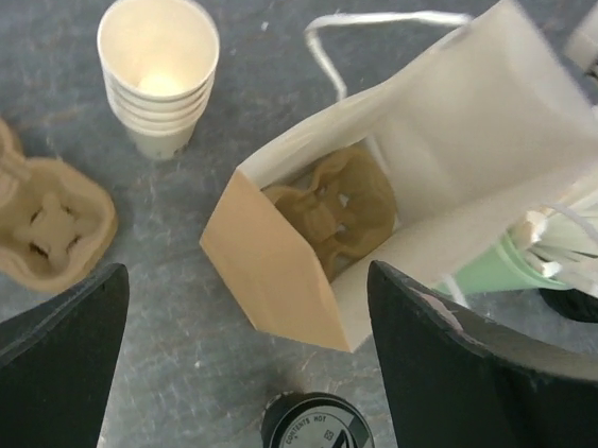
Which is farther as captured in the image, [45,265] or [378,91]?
[45,265]

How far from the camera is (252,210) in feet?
0.839

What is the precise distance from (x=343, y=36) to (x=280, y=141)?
15.71 inches

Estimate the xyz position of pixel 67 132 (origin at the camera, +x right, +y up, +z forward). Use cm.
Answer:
(-24.8, 9.9, 46.6)

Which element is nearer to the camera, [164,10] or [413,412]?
[413,412]

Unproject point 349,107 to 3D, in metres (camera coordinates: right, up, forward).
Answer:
(0.029, 0.068, 0.270)

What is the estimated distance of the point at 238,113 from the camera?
0.523 meters

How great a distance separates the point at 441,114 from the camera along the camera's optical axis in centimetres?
38.2

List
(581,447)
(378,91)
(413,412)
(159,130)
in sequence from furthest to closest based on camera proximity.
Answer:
(159,130) > (378,91) > (413,412) > (581,447)

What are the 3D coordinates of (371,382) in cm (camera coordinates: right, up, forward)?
(7.5, -17.0, 50.3)

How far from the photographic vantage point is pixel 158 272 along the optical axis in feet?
1.524

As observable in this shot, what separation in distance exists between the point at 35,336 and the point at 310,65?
52.8cm

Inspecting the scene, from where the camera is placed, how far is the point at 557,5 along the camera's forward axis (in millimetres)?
686

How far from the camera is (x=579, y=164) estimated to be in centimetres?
30.4

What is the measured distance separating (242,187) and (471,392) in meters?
0.181

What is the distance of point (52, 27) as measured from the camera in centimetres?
48.4

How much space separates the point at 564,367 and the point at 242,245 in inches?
10.14

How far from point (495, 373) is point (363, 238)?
1.361 feet

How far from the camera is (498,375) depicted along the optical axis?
7.3 centimetres

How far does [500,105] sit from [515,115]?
1.2 centimetres

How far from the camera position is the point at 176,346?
45.5cm

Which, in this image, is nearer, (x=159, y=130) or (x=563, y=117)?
(x=563, y=117)

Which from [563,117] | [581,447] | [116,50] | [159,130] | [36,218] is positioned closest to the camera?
[581,447]
